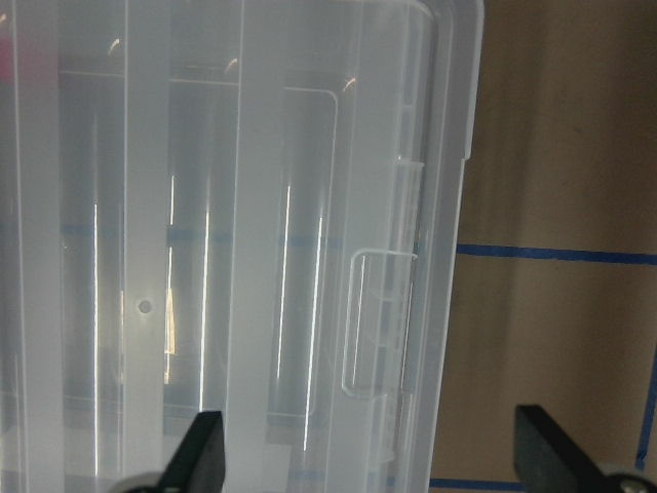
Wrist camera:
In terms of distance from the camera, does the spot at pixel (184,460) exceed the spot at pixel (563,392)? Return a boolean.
false

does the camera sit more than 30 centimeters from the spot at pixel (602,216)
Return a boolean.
true

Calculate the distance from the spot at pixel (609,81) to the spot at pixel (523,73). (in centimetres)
7.7

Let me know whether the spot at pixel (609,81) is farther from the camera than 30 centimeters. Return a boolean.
true

